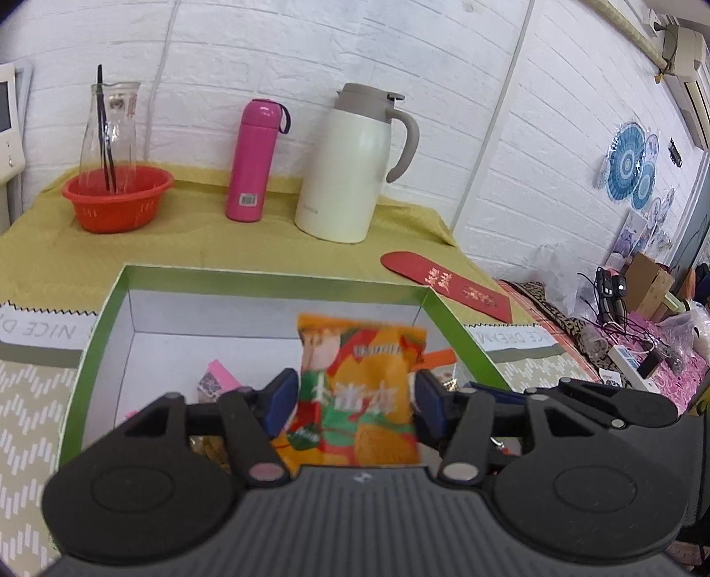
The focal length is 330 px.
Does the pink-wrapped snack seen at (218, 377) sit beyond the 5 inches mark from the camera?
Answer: yes
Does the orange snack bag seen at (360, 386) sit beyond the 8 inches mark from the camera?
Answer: no
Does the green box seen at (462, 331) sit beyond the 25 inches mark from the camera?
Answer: no
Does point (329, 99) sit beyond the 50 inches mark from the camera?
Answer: no
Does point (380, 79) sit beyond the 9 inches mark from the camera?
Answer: yes
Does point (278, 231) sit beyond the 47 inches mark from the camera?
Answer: no
